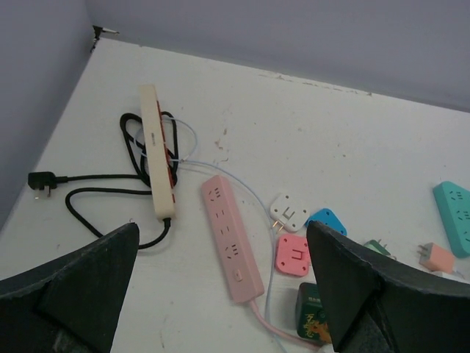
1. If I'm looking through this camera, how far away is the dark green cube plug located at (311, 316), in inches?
15 in.
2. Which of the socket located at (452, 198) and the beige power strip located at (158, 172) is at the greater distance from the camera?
The socket.
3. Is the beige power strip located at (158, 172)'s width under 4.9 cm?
Yes.
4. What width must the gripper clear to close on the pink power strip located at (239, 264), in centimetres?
5 cm.
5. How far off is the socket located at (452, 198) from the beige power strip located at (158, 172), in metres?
0.56 m.
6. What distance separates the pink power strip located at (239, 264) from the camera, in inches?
17 in.
